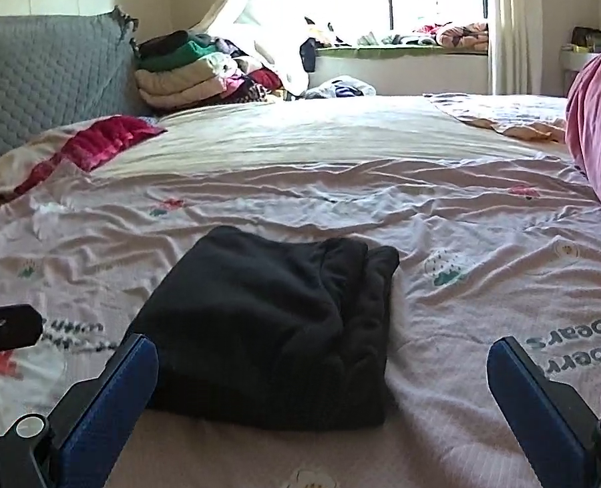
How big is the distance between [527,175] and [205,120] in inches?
49.33

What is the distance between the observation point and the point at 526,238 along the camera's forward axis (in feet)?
1.466

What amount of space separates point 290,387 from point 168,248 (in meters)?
0.351

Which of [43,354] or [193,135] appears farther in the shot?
[193,135]

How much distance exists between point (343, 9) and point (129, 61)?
204.1cm

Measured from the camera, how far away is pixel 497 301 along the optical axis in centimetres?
35.0

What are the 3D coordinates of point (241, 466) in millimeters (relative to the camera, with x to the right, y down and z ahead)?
(-38, 139, 226)

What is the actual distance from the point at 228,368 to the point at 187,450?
64mm

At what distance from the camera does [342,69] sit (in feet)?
8.944

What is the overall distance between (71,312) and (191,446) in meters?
0.264

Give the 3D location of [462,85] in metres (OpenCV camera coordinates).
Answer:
(1.168, -1.150, 2.650)

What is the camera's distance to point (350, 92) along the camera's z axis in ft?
8.048

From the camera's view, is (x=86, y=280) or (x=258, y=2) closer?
(x=86, y=280)

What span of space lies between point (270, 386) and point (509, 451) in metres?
0.153

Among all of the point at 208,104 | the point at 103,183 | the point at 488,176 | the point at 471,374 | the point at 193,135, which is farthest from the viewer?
the point at 208,104

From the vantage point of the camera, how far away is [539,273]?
0.372m

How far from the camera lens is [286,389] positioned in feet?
0.820

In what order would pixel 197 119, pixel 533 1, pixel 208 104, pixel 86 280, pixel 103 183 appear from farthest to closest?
pixel 533 1 > pixel 208 104 > pixel 197 119 > pixel 103 183 > pixel 86 280

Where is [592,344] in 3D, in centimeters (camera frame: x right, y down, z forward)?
(24.3, 8.8, 27.2)

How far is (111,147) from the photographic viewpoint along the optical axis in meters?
1.133

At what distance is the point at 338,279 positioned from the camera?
0.338 m

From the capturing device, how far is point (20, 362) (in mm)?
327

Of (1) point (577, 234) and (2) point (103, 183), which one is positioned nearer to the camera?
(1) point (577, 234)
